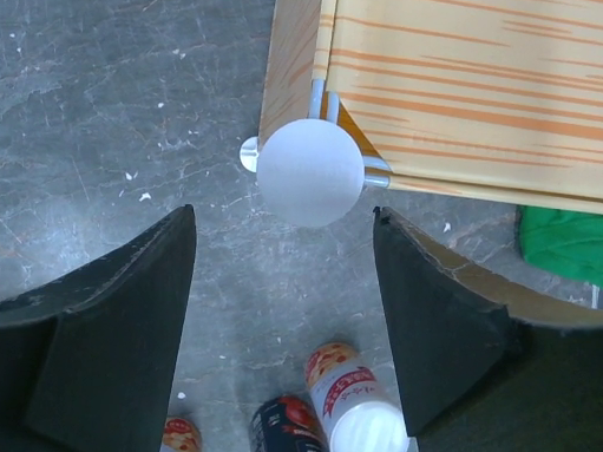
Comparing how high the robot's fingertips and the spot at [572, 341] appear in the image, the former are higher.
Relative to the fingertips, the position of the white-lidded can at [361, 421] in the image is lower.
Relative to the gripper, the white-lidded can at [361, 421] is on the right.
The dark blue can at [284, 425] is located 0.35 m from the end effector's fingertips.
